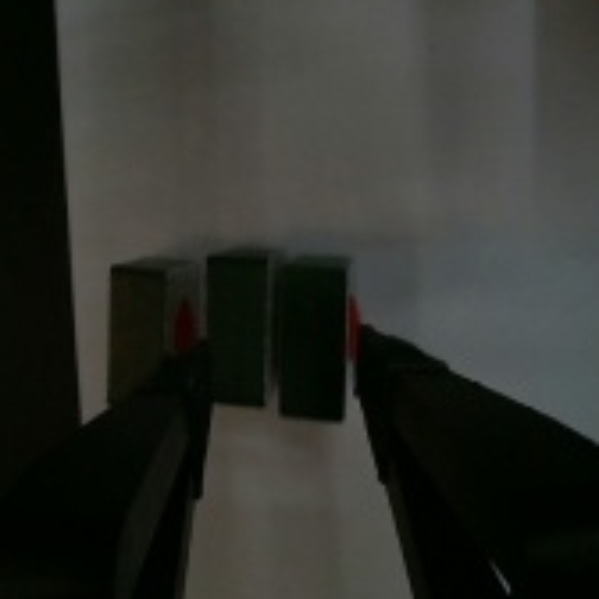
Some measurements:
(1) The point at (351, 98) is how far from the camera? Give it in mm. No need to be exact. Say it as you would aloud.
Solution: One hundred ninety-seven millimetres.
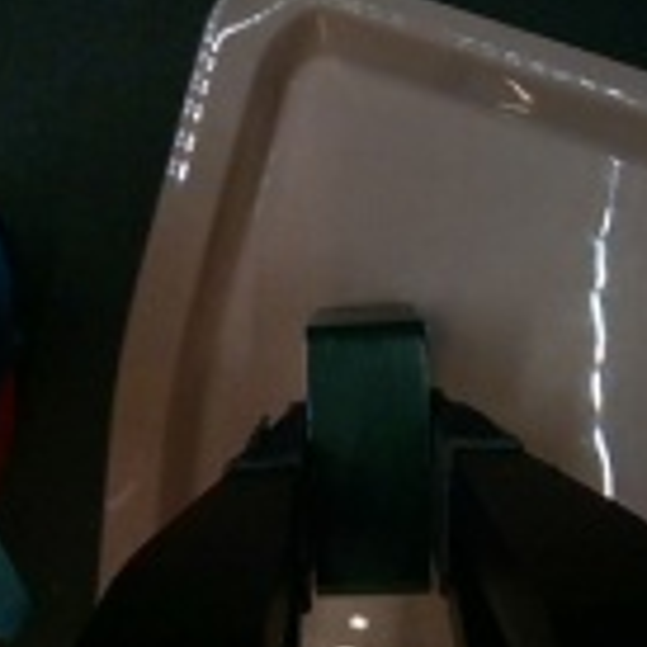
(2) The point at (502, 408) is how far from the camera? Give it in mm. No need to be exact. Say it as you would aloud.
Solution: One hundred sixty-three millimetres.
